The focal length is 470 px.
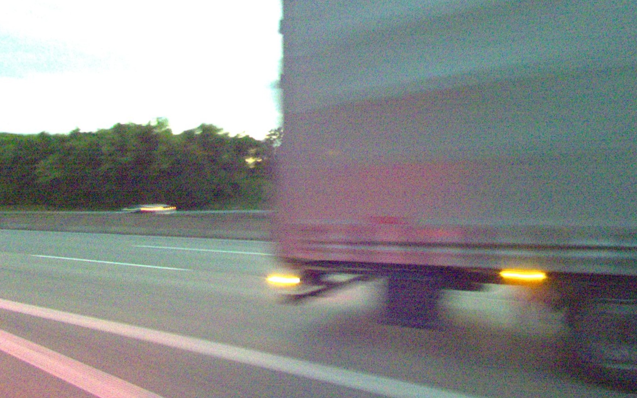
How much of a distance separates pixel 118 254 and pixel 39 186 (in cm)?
7056

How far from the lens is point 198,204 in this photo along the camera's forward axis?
68790 millimetres

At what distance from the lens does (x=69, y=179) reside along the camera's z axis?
2802 inches

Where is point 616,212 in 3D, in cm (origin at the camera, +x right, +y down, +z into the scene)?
(221, 10, 364)

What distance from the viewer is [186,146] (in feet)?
240

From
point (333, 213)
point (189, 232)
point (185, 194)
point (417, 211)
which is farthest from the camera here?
point (185, 194)

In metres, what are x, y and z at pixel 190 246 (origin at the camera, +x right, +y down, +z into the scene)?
(-4.47, 1.60, 16.36)

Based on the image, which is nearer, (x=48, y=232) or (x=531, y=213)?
(x=531, y=213)

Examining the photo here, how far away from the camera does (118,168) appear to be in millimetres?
68437

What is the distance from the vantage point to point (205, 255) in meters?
13.1

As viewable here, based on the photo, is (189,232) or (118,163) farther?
(118,163)

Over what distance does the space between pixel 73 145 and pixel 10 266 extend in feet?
240

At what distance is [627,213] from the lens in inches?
142

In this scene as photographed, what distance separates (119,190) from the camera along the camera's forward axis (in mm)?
72537

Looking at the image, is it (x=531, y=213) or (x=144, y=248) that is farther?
(x=144, y=248)

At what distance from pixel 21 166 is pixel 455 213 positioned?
3440 inches

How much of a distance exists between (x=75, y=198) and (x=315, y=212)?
76.6 metres

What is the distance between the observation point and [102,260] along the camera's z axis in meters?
11.9

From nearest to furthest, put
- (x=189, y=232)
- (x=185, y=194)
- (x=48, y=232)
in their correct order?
(x=189, y=232) → (x=48, y=232) → (x=185, y=194)

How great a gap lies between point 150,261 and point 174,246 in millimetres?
4695

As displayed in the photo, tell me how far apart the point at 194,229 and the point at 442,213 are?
57.5 feet

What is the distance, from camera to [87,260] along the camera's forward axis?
1173cm

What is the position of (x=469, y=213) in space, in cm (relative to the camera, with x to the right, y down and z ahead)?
(130, 12, 417)
